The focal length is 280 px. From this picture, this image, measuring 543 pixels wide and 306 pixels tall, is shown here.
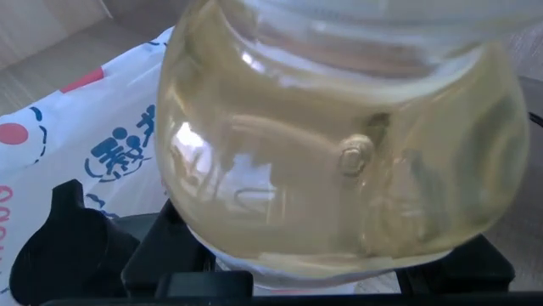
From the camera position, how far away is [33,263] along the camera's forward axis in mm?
87

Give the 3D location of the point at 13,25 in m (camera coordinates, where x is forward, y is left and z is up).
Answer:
(0.445, 0.413, 0.203)

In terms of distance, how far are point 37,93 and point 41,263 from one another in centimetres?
45.6

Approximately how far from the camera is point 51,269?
3.33 inches

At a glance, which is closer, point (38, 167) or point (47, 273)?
point (47, 273)

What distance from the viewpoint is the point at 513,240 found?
0.648 feet

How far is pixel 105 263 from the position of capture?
0.084 m

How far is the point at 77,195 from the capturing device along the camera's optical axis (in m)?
0.101

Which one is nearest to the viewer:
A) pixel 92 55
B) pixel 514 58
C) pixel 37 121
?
pixel 37 121

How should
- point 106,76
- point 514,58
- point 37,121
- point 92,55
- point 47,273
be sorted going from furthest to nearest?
point 92,55, point 514,58, point 106,76, point 37,121, point 47,273

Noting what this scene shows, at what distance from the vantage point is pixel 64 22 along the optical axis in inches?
19.06

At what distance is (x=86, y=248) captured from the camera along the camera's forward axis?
85mm

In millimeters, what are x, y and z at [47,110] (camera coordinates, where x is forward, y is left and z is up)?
(146, 117, 21)

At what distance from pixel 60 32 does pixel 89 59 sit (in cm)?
8.1

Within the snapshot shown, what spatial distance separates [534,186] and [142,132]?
1.018 ft

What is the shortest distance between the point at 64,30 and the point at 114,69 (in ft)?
1.467

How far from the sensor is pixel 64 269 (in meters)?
0.084

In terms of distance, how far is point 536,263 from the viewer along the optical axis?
7.27 inches

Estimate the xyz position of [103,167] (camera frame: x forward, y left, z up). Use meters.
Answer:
(0.175, 0.105, -0.011)

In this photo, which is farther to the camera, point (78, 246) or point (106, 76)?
point (106, 76)

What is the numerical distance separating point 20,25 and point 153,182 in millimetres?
458

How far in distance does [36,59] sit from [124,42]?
0.484 feet

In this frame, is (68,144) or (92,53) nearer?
(68,144)
